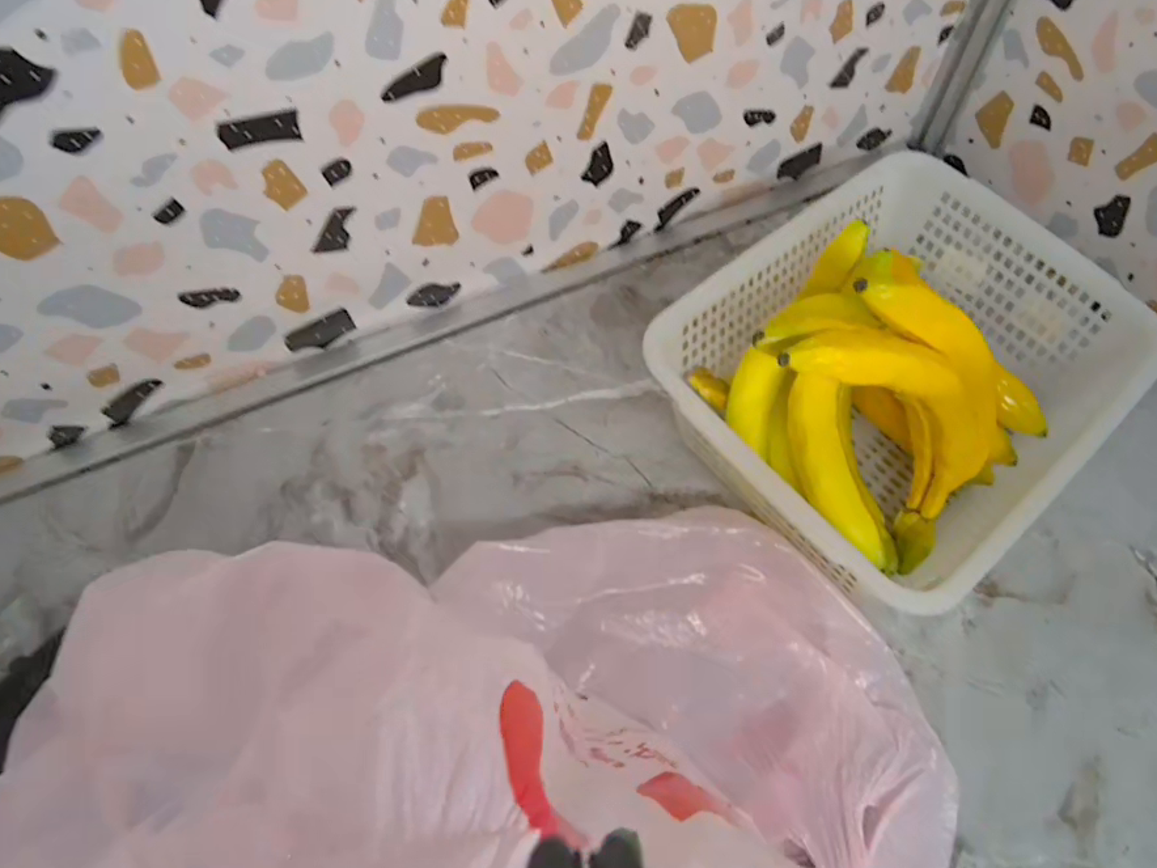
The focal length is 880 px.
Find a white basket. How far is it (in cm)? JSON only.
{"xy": [1064, 322], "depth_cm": 70.3}
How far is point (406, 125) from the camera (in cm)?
62.4
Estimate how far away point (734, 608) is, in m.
0.62
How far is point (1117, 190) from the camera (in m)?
0.80
